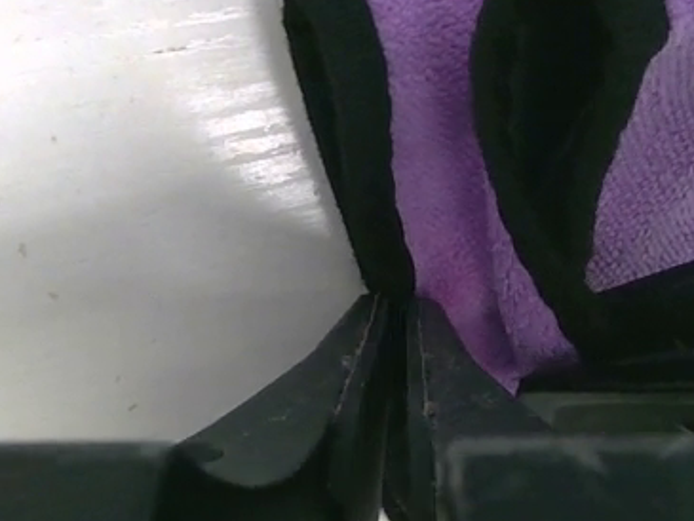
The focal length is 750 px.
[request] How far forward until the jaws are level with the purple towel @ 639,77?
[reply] 0.012 m
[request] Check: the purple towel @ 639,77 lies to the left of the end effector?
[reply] no
